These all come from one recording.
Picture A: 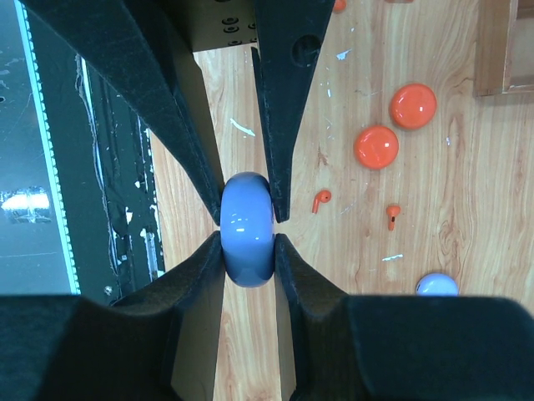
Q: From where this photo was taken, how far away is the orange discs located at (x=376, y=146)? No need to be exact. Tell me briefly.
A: Depth: 36 cm.
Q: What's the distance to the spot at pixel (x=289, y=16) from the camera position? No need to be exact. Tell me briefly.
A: Roughly 8 cm from the viewpoint.
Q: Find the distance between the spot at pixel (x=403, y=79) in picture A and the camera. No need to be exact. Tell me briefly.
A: About 36 cm from the camera.
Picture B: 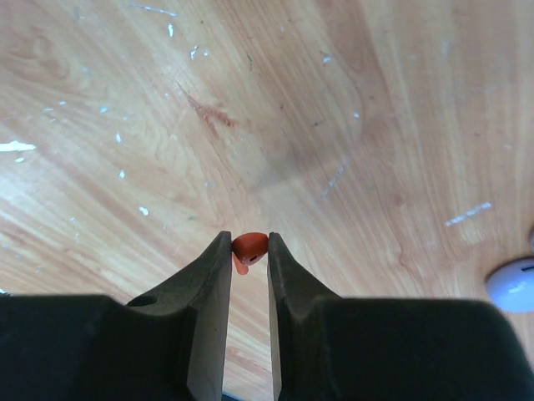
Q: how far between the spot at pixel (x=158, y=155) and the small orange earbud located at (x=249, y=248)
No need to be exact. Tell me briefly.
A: About 6 cm.
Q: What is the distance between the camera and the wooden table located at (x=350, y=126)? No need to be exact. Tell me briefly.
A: Around 15 cm.
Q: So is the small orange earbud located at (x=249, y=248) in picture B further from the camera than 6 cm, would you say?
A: yes
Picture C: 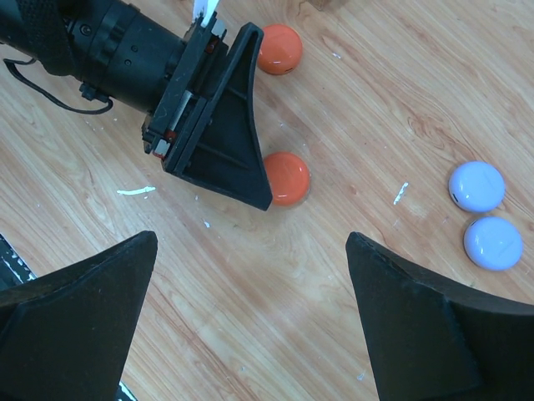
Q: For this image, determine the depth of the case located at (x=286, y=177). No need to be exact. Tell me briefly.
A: Roughly 29 cm.
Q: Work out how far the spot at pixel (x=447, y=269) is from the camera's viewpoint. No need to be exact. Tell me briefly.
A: Approximately 30 cm.
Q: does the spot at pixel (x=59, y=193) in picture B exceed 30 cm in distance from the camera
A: no
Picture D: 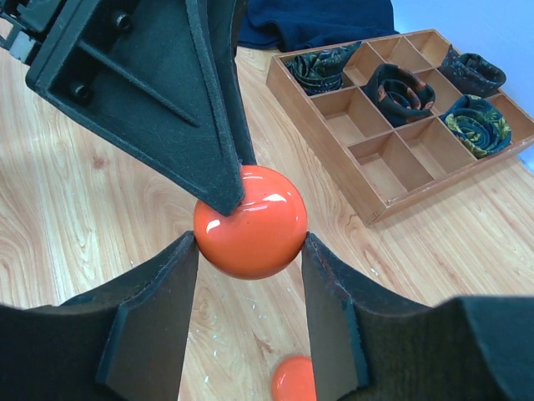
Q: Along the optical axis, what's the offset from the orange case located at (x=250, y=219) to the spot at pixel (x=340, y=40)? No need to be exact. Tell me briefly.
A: By about 38 cm.
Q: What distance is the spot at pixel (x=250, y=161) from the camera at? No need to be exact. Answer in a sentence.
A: It's 16 cm away.
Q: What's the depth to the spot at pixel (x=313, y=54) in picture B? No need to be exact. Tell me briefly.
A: 12 cm or so.
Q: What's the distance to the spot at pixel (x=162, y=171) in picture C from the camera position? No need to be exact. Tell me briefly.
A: Roughly 30 cm.
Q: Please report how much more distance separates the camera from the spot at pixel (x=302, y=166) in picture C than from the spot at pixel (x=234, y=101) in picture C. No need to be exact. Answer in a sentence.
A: That's about 9 cm.
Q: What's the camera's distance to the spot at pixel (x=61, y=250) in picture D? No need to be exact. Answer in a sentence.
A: It's 31 cm away.
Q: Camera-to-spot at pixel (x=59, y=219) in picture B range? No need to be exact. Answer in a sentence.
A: The spot at pixel (x=59, y=219) in picture B sits about 18 cm away.
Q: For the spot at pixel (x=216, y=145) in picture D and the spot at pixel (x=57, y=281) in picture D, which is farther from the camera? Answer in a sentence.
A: It's the spot at pixel (x=57, y=281) in picture D.
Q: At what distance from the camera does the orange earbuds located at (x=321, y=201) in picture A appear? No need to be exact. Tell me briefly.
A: Somewhere near 39 cm.
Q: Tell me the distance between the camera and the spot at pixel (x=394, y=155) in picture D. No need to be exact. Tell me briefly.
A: 43 cm from the camera.
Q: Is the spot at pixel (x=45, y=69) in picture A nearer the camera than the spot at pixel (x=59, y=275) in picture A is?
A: yes
